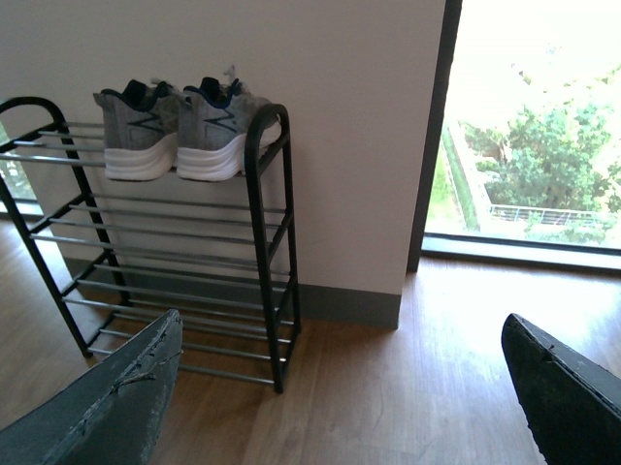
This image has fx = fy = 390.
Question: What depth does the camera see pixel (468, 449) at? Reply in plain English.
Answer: It's roughly 69.7 centimetres from the lens.

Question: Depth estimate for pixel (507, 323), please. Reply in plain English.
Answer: Estimated at 9.8 centimetres.

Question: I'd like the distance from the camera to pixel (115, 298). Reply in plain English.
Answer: It's roughly 104.2 centimetres from the lens.

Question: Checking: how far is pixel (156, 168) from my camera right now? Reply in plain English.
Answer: 54.2 centimetres.

